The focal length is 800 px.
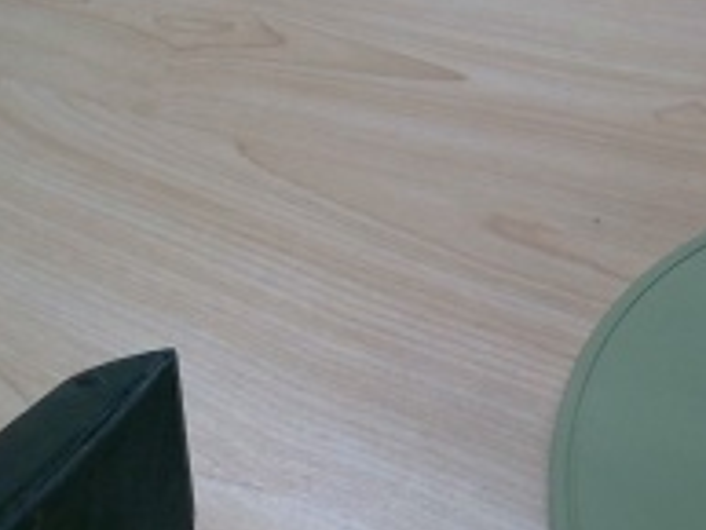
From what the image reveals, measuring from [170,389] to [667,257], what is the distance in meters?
0.140

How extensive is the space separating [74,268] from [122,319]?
0.029 m

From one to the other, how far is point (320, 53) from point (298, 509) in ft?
0.550

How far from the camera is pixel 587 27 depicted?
0.262 meters

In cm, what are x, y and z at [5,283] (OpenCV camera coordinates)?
(-10.1, 0.6, 25.1)

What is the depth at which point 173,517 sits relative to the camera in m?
0.091

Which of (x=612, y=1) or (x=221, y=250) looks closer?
(x=221, y=250)

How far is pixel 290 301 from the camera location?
21.9 centimetres

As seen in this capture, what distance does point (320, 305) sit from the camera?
0.707ft

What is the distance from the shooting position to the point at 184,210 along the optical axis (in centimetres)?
25.2

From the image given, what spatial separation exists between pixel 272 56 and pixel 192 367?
0.419ft

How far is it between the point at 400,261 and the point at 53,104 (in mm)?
156

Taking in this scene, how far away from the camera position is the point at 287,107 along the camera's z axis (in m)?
0.272

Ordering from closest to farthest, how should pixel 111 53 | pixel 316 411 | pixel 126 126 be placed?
pixel 316 411
pixel 126 126
pixel 111 53

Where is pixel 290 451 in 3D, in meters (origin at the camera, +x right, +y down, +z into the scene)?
(-0.014, 0.044, 0.189)

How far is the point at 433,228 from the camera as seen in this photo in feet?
0.732

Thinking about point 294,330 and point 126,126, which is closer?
point 294,330

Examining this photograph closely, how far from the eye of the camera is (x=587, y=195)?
21.6 cm

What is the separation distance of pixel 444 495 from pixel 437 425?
0.058ft

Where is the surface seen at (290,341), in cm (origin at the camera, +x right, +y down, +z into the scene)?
(-1.6, 2.0, 21.0)

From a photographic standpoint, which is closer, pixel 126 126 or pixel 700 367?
pixel 700 367

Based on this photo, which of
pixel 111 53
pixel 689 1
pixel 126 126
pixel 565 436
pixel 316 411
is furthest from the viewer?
pixel 111 53

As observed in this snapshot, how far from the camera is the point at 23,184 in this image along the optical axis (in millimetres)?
279
